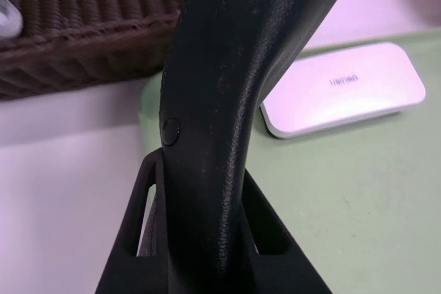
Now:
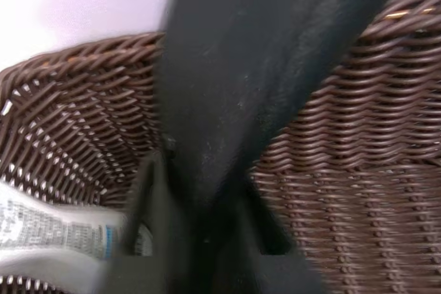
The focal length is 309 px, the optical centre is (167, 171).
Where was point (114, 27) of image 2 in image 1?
out of view
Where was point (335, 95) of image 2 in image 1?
out of view
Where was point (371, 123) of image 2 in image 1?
out of view
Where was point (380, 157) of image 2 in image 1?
out of view
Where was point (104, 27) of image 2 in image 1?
out of view
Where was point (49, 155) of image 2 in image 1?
out of view
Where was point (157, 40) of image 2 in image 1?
out of view
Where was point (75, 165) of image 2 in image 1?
out of view
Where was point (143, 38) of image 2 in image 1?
out of view
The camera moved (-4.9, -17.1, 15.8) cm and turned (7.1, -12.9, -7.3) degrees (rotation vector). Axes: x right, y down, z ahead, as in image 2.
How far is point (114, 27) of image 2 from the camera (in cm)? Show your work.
Same point in image 1: out of view, so can't triangulate
Depth ~ 14.9 cm
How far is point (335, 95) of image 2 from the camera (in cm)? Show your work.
Same point in image 1: out of view, so can't triangulate
Depth ~ 15.2 cm
